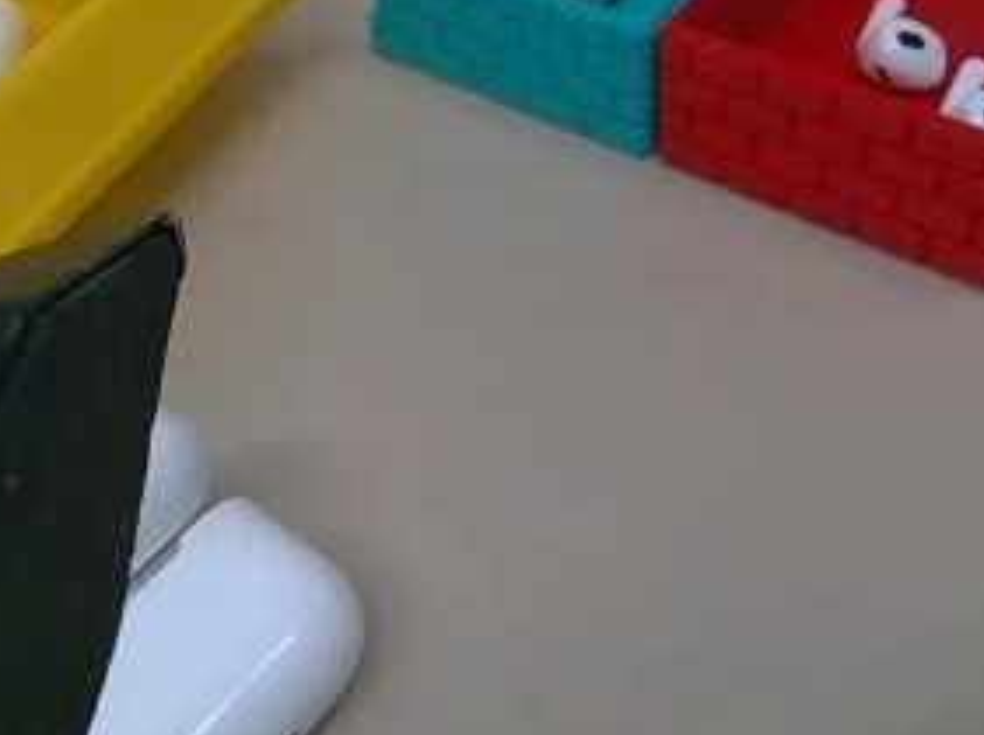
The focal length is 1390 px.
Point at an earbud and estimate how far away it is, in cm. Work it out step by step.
Location: (898, 47)
Edges: (869, 19), (935, 86)
Size in pixels = √((935 − 869)² + (86 − 19)²) = 94 px
Physical size ≈ 1.9 cm
Depth = focal length × physical size ÷ size in pixels = 1390 × 1.9 ÷ 94 = 28.1 cm
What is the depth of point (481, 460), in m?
0.23
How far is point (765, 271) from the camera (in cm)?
25.2
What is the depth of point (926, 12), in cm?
29.8
